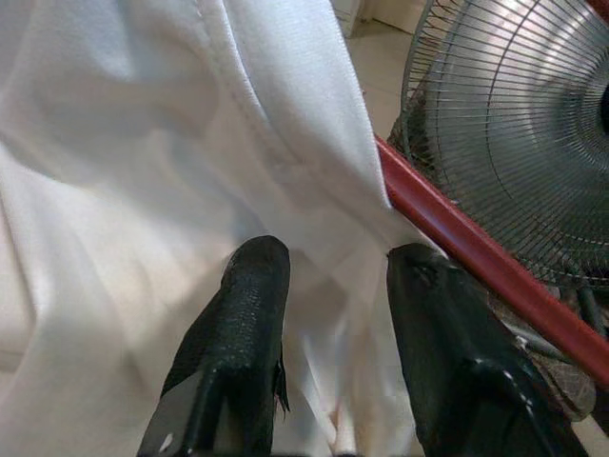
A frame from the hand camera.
Prompt: Tell which is farther away: the spot at <279, 18> or the spot at <140, 142>.
Response: The spot at <140, 142> is the farther one.

Prompt: Tell which is farther away: the spot at <537, 81> or the spot at <347, 347>.
Response: The spot at <537, 81> is the farther one.

Prompt: Tell which is farther away: the spot at <551, 162> or the spot at <225, 41>.
Response: The spot at <551, 162> is the farther one.

Prompt: Estimate depth: the spot at <549, 148>.
Response: Estimated at 426 mm.

